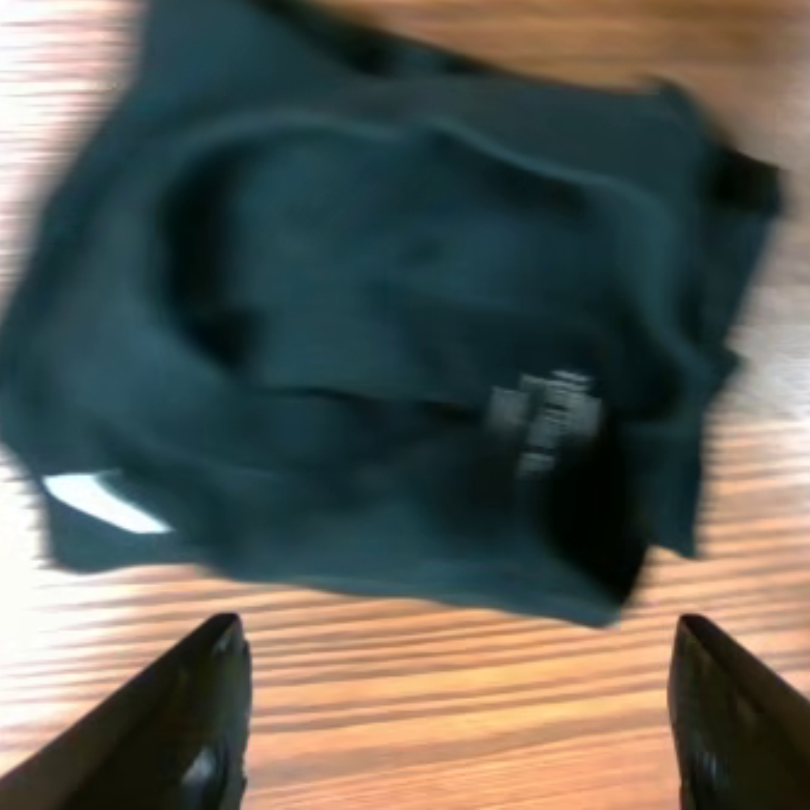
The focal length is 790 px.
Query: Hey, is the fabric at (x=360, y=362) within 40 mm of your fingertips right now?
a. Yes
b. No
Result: b
